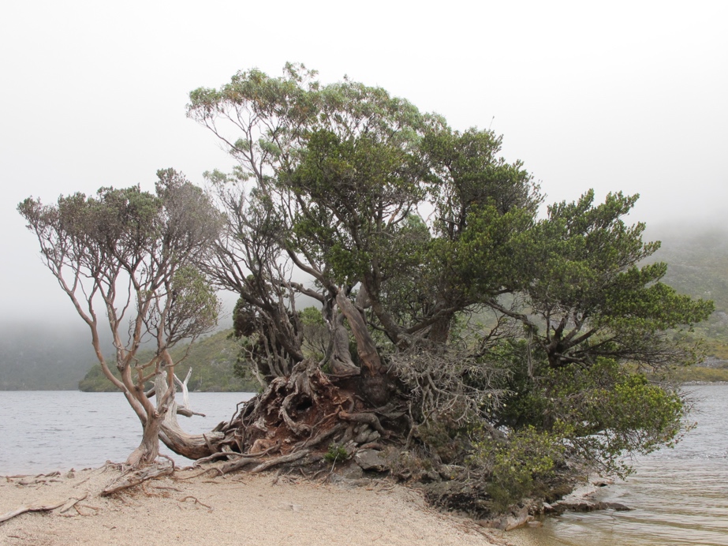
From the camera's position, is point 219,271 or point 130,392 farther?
point 219,271

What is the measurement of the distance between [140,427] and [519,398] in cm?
4857

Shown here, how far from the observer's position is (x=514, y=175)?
1776cm

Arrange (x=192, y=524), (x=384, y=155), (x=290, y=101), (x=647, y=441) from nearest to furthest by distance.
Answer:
(x=192, y=524)
(x=647, y=441)
(x=384, y=155)
(x=290, y=101)

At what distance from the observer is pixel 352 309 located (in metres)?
18.1

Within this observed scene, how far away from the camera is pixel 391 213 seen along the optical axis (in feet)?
63.5

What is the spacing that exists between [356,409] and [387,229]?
6.24 metres

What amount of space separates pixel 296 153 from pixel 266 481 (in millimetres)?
11135

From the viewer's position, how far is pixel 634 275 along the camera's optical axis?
585 inches

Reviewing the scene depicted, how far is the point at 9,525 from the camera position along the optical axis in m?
10.1

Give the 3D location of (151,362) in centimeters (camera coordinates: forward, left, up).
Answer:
(1707, 667, -281)

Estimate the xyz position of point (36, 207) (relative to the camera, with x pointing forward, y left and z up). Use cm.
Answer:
(1711, 1030, 207)

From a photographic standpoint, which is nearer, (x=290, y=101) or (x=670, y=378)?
(x=670, y=378)

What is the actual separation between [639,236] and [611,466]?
655cm

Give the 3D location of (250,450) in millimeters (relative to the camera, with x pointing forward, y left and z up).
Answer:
(17970, 3769, -5901)

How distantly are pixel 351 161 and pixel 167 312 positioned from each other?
7681mm

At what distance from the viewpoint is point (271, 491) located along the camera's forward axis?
49.0ft

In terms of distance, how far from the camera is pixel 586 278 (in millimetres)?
14227

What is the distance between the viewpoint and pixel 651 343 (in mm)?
15338

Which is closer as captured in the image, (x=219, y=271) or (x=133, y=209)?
(x=133, y=209)

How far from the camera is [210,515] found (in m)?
12.2

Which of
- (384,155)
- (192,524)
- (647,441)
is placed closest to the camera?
(192,524)

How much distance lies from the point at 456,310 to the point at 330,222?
17.7 feet
